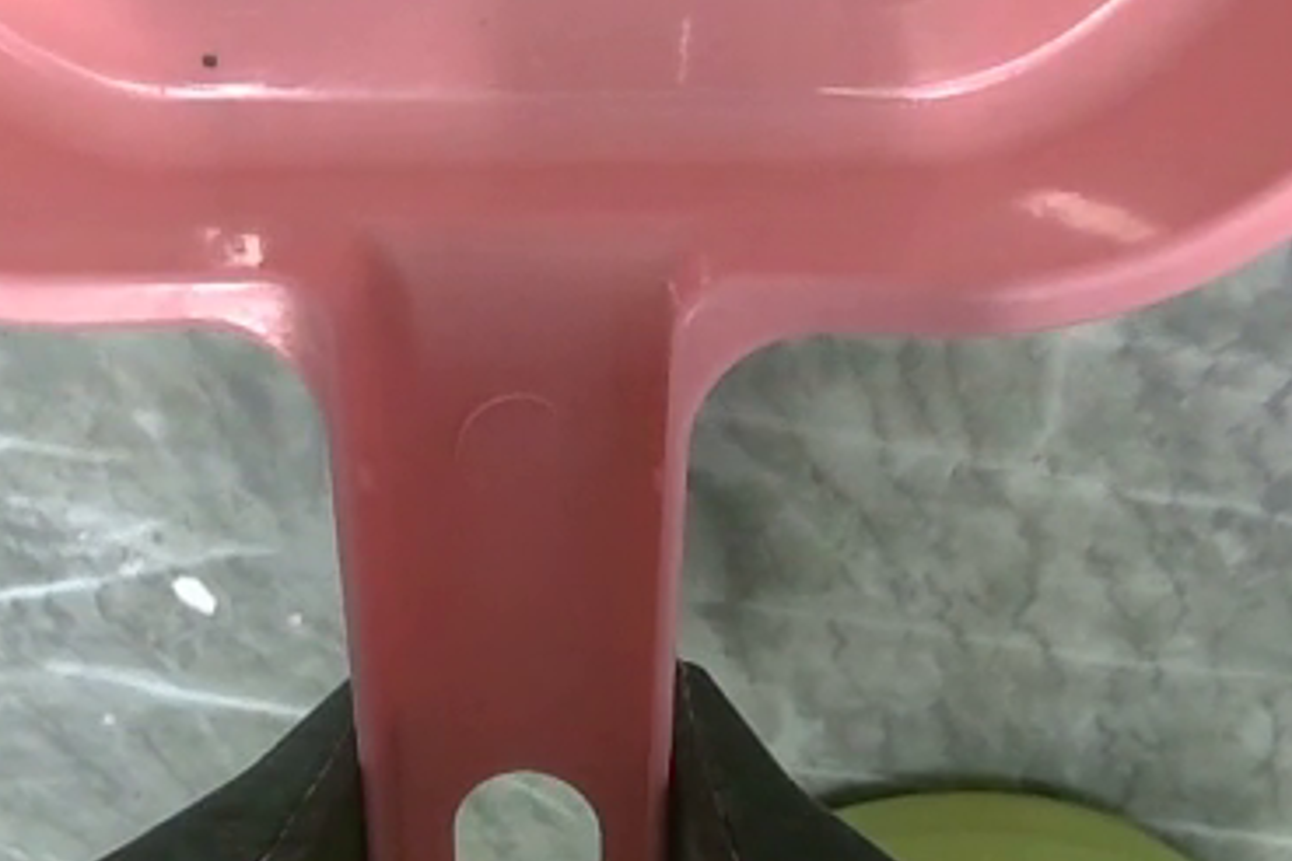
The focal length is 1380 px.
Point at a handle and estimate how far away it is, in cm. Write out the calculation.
Pixel: (505, 414)
Edge pixels: (359, 713), (670, 692)
Span in pixels = √((670 − 359)² + (713 − 692)²) = 312 px
Actual span ≈ 2.6 cm
Depth = focal length × actual span / span in pixels = 1380 × 2.6 / 312 = 11.5 cm
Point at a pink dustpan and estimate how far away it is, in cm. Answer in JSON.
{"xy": [523, 54], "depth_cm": 12.1}
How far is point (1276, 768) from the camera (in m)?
0.23
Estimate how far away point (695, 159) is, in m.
0.12
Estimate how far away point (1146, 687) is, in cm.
21.9
